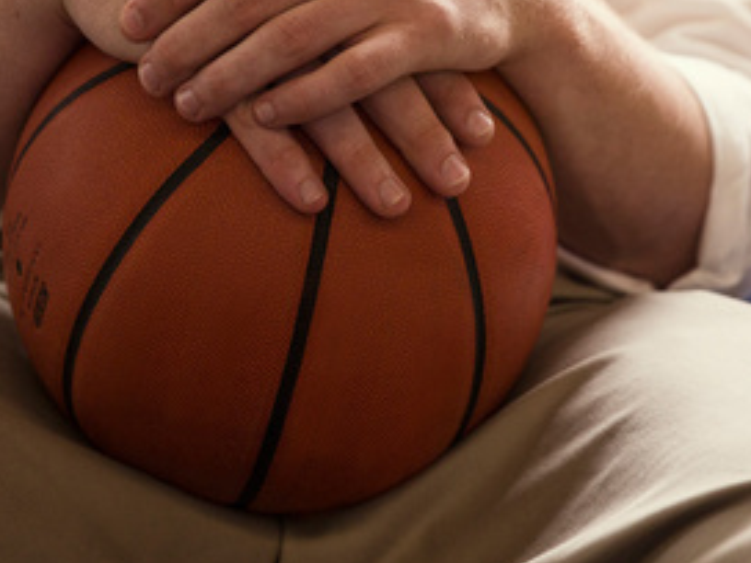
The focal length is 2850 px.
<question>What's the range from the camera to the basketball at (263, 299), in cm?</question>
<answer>Roughly 119.0 cm.</answer>
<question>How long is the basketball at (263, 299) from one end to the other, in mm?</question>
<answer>Around 226 mm, longest side.</answer>
